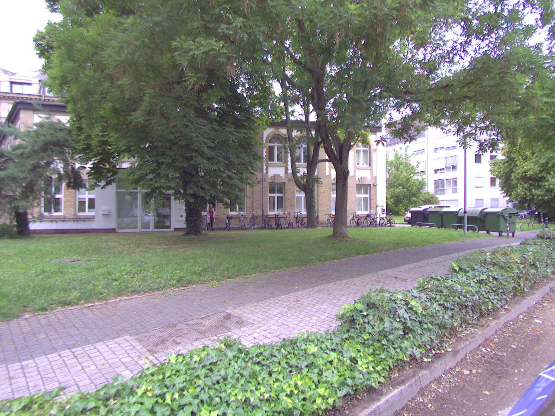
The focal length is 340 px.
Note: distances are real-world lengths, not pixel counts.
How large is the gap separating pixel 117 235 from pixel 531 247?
1662 cm

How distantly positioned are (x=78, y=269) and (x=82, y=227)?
1495 cm

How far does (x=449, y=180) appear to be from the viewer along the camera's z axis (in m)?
51.2

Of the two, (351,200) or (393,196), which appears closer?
(351,200)

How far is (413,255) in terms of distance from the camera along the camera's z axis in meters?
9.18

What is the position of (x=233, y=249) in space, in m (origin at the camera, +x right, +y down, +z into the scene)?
(-1.32, 1.20, 10.33)

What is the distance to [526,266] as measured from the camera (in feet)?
18.1

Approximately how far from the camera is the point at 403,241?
1188 centimetres

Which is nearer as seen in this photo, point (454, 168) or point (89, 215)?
point (89, 215)

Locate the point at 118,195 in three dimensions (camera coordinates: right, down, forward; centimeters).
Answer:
(-1041, -81, 2243)

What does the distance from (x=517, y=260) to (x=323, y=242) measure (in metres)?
6.86

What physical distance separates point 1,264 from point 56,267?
7.49ft

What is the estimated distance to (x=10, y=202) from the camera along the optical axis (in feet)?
48.8

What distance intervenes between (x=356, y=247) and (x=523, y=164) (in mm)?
29327

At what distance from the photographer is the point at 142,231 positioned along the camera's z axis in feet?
69.0

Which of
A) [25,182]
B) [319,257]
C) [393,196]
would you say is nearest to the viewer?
[319,257]

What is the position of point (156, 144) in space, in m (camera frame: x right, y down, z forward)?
(-3.54, -1.78, 10.03)

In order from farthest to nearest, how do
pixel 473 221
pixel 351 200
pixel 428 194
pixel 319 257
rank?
pixel 428 194 → pixel 351 200 → pixel 473 221 → pixel 319 257

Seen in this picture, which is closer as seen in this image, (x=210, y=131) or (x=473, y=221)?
(x=210, y=131)

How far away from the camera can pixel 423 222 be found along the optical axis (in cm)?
2212

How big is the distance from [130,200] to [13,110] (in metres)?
9.61

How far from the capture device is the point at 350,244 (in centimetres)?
1143

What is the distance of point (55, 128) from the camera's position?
631 inches
